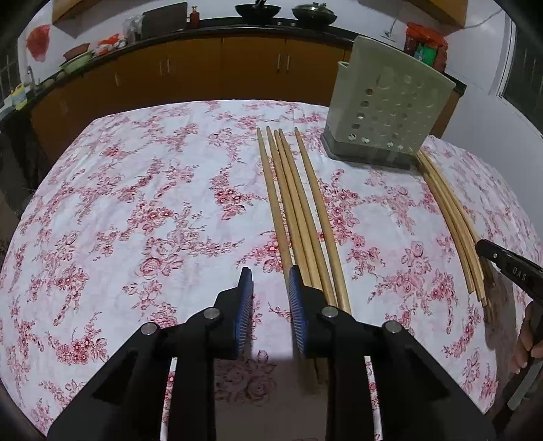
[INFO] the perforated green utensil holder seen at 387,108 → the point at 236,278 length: 21.5 cm
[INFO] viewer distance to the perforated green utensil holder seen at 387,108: 17.1 cm
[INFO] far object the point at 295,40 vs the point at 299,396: the point at 295,40
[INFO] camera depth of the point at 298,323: 8.2 cm
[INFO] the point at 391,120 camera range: 18.2 cm
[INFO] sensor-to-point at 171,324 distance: 11.0 cm
